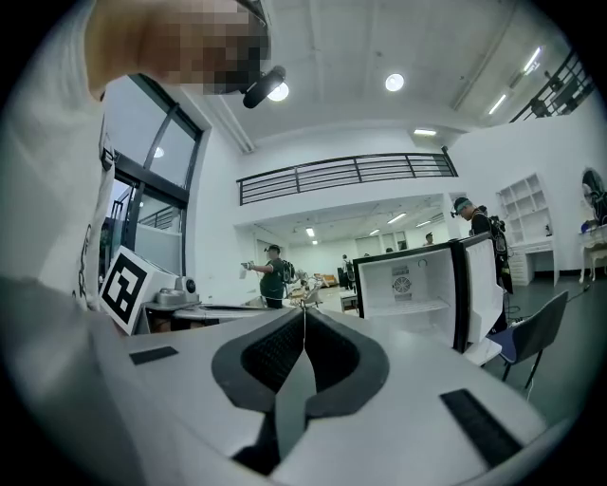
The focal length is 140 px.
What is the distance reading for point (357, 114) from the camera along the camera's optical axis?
286.4 centimetres

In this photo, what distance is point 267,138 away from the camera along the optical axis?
343.1 cm

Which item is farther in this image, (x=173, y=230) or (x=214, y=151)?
(x=214, y=151)

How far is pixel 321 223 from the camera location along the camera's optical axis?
4.377 meters

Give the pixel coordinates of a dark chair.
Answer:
(536, 332)

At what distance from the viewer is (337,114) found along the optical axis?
2.881 metres

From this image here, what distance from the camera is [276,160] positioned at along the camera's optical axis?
3.470m

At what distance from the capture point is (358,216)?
411.1 centimetres

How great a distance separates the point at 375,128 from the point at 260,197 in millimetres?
3737

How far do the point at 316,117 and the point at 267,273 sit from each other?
3.830 meters

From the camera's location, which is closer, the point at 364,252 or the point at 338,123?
the point at 338,123

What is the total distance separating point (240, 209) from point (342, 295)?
3.151m

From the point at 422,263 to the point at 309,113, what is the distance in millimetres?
3949

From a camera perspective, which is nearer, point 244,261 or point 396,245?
point 244,261

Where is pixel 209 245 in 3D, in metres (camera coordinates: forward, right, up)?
(2.427, -1.800, -0.101)

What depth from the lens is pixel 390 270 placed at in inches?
27.10

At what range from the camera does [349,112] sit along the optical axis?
2.819 metres

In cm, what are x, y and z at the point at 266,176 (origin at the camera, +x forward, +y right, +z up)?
(347.0, -96.6, 165.1)
